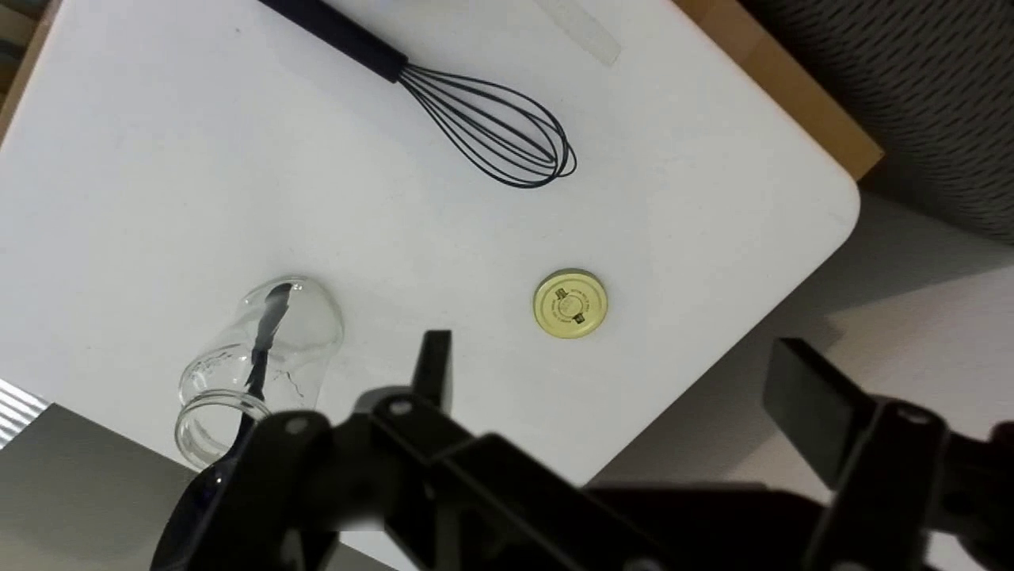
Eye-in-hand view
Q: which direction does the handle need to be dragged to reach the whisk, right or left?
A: right
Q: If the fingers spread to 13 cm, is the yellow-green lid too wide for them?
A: no
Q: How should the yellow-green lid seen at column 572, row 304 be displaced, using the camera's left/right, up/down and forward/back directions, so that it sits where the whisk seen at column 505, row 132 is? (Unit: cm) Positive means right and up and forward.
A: (-6.0, 13.8, -5.8)
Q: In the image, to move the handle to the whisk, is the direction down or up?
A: down
